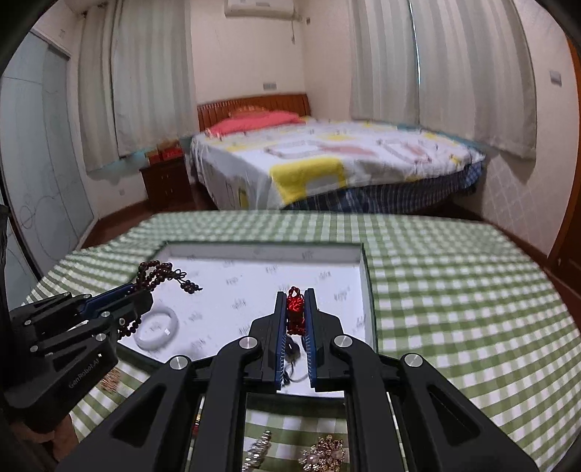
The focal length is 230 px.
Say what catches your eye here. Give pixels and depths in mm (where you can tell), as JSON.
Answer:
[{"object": "white bangle", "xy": [158, 327]}, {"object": "red knotted ornament", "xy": [295, 309], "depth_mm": 116}, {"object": "green checked cloth", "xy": [459, 290], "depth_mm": 241}]

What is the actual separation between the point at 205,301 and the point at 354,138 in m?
0.999

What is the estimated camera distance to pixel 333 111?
2.276 meters

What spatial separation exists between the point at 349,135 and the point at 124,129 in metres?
2.138

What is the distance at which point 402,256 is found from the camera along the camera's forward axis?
32.5 cm

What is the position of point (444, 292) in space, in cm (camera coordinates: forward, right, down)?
(24.5, 20.4, 7.4)

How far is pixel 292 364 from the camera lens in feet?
0.636

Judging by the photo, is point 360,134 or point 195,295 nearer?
point 195,295

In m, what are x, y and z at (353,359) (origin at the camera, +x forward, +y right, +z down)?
(0.067, 0.021, 0.042)

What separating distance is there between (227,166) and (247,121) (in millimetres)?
1358

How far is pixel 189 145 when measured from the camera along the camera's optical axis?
2.139 metres

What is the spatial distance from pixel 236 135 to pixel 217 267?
1588mm

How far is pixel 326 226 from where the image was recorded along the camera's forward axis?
45.3cm

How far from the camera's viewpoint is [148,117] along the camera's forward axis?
1760 millimetres

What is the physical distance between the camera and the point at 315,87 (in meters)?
2.367

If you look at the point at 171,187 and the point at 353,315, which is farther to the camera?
the point at 171,187

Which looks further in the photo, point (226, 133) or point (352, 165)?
point (226, 133)

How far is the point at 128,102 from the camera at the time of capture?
1.551 metres
